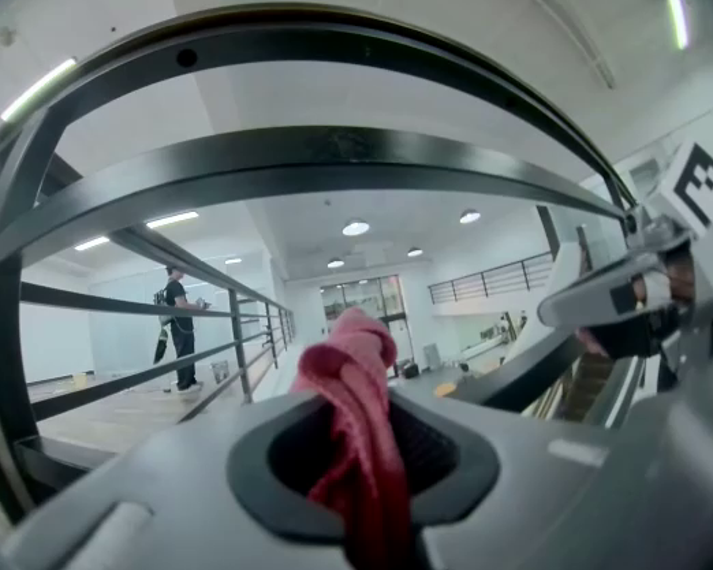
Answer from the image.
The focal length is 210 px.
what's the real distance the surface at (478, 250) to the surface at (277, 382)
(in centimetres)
653.5 cm.

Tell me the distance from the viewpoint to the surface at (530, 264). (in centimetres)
433.6 cm.

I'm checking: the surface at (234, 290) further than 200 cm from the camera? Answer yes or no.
No.

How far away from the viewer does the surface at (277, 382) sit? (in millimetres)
1737 mm.

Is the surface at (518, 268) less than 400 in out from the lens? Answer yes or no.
Yes.

